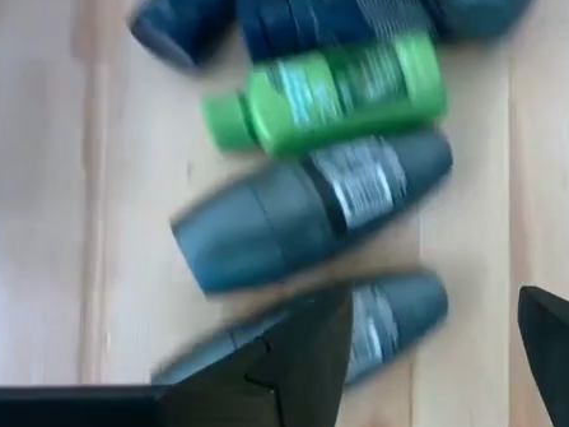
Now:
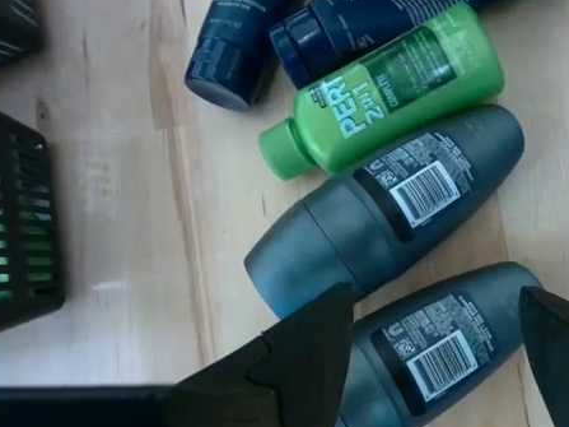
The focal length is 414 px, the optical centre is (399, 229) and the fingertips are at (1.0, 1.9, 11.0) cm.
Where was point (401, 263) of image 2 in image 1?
[329, 252]
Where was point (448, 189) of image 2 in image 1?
[383, 193]
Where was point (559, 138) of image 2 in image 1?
[478, 167]
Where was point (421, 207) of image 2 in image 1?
[358, 204]
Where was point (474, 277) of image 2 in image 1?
[390, 275]
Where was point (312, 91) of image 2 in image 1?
[270, 71]
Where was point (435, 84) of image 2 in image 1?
[389, 96]
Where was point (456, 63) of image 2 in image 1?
[410, 82]
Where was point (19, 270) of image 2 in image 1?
out of view
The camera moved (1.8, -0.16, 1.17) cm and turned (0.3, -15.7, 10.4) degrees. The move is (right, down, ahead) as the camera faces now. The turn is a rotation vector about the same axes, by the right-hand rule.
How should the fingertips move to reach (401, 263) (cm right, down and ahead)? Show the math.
Same point in image 1: (329, 252)
Lens distortion: small
Corrected for the turn = (329, 252) rotated by (-0.3, 15.7, -10.4) degrees = (448, 256)
Parallax in x = 448 - 401 = 47 px
Pixels from centre = 448 - 399 = 49 px
Depth = (focal length * move right - pixels from centre * move ahead) / parallax = (414 * 1.8 - 49 * 1.17) / 47 = (745.2 - 57.33) / 47 = 687.87 / 47 = 14.6 cm
Right of the camera = (x - centre x) * depth / focal length = (401 - 399) * 14.6 / 414 = 0.1 cm
Down from the camera = (y - centre y) * depth / focal length = (263 - 229) * 14.6 / 414 = 1.2 cm
Offset = (right, down, depth) - fingertips = (0.1, 1.2, 14.6) - (1.0, 1.9, 11.0) = (-0.9, -0.7, 3.6) cm
Between the fingers? no
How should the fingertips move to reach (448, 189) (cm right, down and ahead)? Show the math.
Same point in image 1: (383, 193)
Lens distortion: small
Corrected for the turn = (383, 193) rotated by (-0.3, 15.7, -10.4) degrees = (491, 187)
Parallax in x = 491 - 448 = 43 px
Pixels from centre = 491 - 399 = 92 px
Depth = (focal length * move right - pixels from centre * move ahead) / parallax = (414 * 1.8 - 92 * 1.17) / 43 = (745.2 - 107.64) / 43 = 637.56 / 43 = 14.8 cm
Right of the camera = (x - centre x) * depth / focal length = (448 - 399) * 14.8 / 414 = 1.8 cm
Down from the camera = (y - centre y) * depth / focal length = (189 - 229) * 14.8 / 414 = -1.4 cm
Offset = (right, down, depth) - fingertips = (1.8, -1.4, 14.8) - (1.0, 1.9, 11.0) = (0.8, -3.3, 3.8) cm
Between the fingers? no
